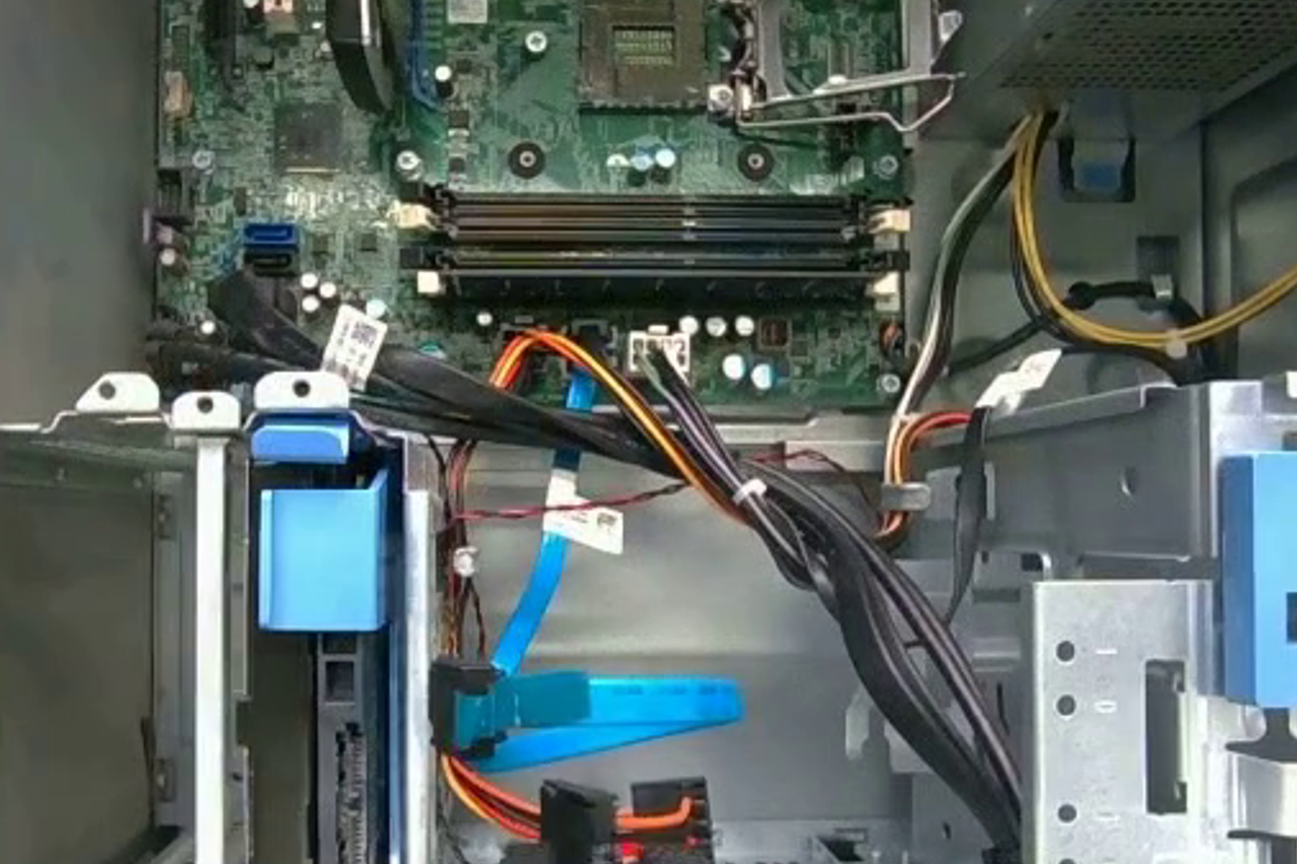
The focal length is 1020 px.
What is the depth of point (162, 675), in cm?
33.8
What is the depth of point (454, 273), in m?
0.30
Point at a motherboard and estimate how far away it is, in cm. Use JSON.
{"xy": [475, 106], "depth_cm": 33.2}
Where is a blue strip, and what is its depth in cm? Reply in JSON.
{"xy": [549, 565], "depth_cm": 27.8}
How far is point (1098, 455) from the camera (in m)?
0.23
